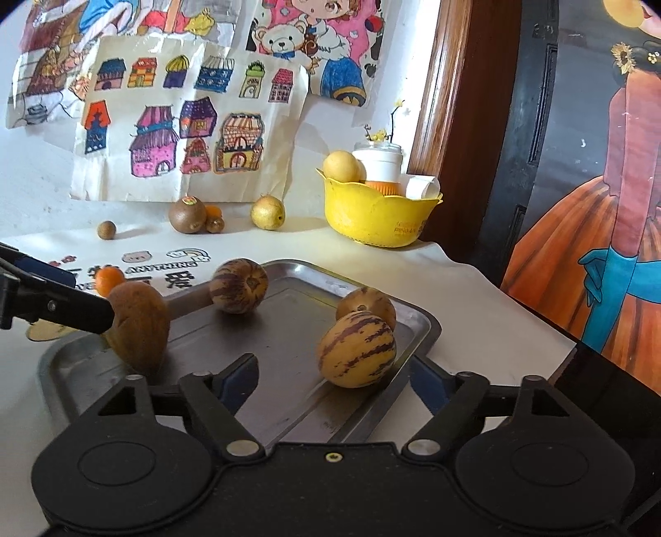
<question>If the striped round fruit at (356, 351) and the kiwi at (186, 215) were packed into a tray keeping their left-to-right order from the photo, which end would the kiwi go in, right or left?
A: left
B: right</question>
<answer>A</answer>
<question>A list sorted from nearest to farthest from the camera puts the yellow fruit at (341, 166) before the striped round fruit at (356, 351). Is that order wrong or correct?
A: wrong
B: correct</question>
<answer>A</answer>
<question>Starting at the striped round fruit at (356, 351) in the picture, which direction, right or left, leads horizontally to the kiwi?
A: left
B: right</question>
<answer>A</answer>
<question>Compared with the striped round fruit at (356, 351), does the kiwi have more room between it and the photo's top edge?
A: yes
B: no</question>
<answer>B</answer>
